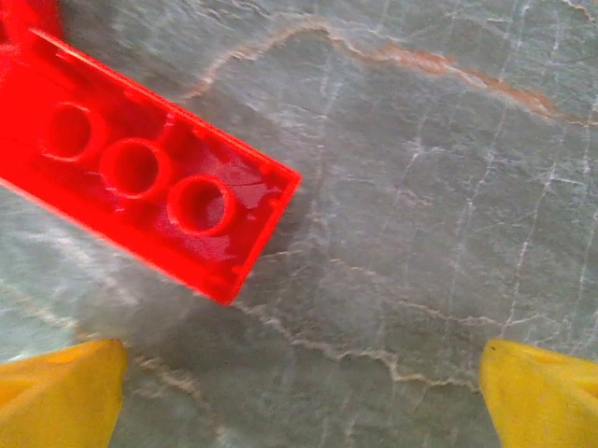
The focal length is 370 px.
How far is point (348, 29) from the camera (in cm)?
10.2
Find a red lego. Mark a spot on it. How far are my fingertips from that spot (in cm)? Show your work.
Where the fingertips would meet: at (304, 358), depth ≈ 9.3 cm
Red lego: at (96, 148), depth ≈ 7.7 cm
Forward = object depth - fingertip depth = 7.7 - 9.3 = -1.6 cm
Right of the fingertips ≈ -4.4 cm
Down from the fingertips ≈ -5.1 cm
Total distance = √(forward² + right² + down²) = √((-1.6)² + (-4.4)² + (-5.1)²) = 6.9 cm
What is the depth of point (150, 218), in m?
0.086
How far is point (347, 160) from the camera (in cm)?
10.1
